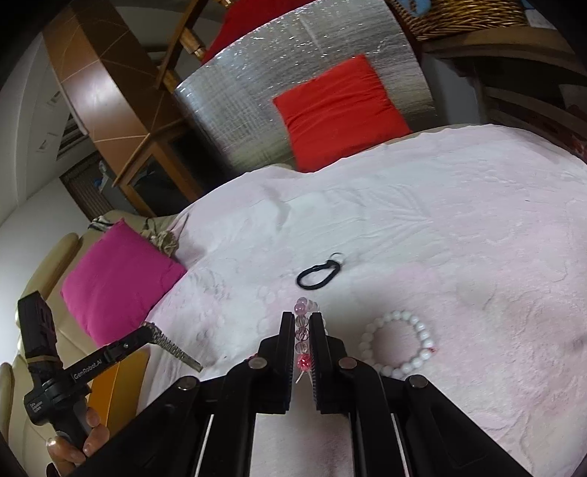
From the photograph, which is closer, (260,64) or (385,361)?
(385,361)

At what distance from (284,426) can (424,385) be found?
16.7cm

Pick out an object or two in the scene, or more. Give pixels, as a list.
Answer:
- white bead bracelet [399, 345]
- pink bead bracelet [303, 324]

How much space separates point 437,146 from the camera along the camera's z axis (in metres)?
0.385

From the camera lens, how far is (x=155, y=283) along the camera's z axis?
1.814 ft

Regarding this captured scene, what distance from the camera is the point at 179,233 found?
2.279 feet

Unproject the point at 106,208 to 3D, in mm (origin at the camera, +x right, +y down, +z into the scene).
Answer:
(-3740, -700, 3440)

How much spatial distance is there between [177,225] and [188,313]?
41.2 centimetres

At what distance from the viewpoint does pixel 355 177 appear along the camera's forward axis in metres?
0.449

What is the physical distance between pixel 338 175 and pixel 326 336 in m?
0.451

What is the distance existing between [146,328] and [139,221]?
0.910m

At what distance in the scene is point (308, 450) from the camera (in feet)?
0.423

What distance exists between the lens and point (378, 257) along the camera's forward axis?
0.827 feet

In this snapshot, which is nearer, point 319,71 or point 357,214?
point 357,214

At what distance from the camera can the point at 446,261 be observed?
0.197m

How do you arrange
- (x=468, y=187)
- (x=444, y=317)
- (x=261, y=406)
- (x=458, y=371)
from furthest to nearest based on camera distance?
(x=468, y=187) > (x=444, y=317) > (x=458, y=371) > (x=261, y=406)

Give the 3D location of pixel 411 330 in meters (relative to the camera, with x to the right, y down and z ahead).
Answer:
(0.104, 0.078, 0.169)

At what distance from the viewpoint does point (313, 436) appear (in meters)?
0.138
